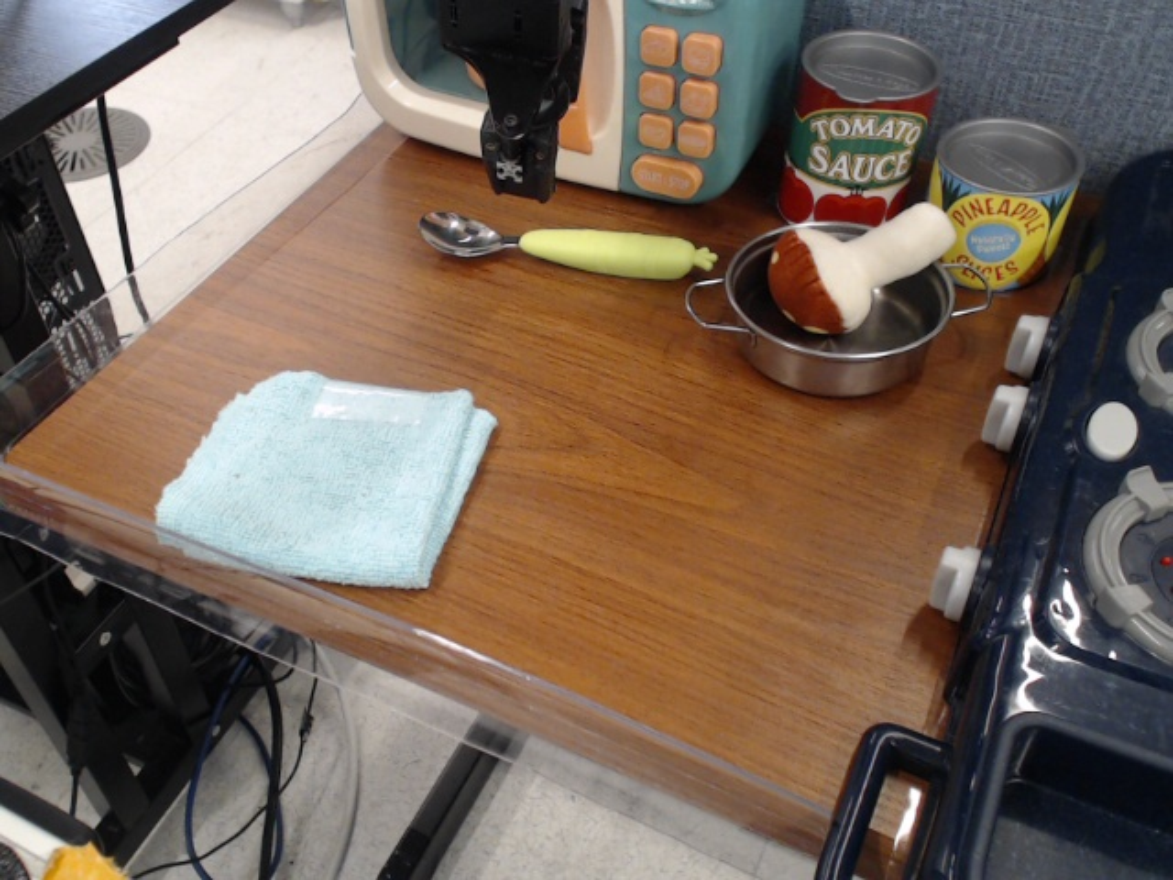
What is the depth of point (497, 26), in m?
0.426
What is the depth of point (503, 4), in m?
0.415
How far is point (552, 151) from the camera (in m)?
0.451
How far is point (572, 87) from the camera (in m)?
0.508
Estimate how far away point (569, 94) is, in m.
0.513
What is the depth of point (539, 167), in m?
0.456
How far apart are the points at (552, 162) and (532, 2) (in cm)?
6.7
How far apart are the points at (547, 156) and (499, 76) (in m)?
0.036
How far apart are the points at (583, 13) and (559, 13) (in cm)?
5.8
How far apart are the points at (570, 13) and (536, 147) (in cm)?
7.2
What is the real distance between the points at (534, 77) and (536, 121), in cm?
1.7
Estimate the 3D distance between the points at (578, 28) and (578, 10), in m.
0.007
